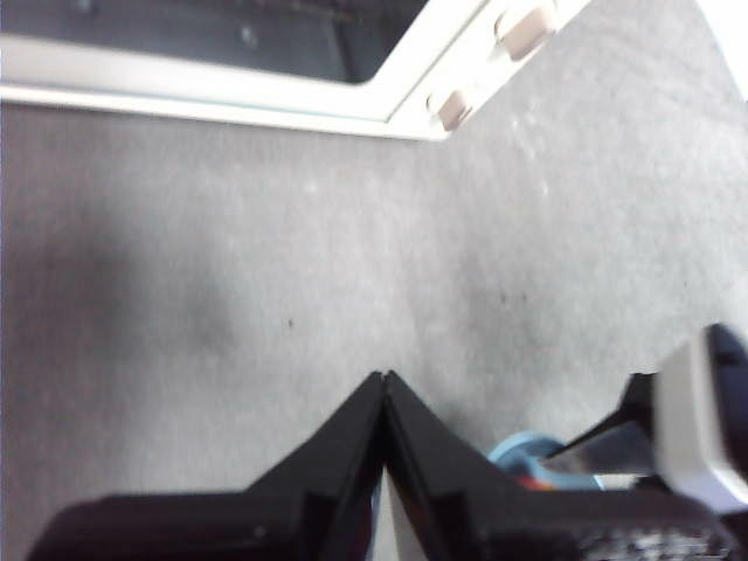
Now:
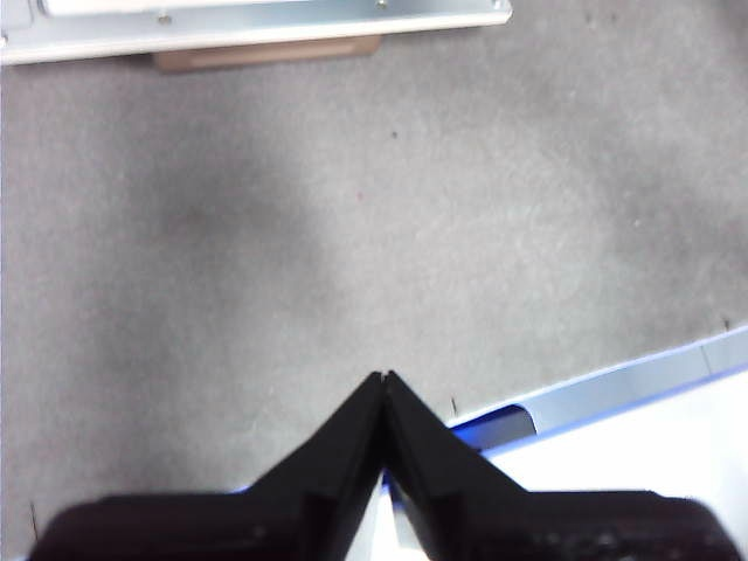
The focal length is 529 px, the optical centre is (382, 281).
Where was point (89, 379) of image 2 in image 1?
out of view
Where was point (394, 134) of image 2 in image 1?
hidden
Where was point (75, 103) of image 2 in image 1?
out of view
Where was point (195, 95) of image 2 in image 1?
[112, 400]
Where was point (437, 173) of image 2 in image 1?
hidden
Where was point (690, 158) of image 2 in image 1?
hidden
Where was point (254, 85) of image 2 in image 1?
[181, 385]
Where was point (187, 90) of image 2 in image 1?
[103, 395]
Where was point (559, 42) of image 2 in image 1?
[477, 327]
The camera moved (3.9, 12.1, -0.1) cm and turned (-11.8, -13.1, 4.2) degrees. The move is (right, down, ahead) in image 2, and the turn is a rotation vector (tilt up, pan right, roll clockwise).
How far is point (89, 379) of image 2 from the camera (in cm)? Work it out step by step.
Match in image 1: out of view, so can't triangulate
Depth ≈ 27.4 cm
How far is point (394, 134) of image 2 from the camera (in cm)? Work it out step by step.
Match in image 1: hidden, so can't triangulate
Depth ≈ 34.8 cm
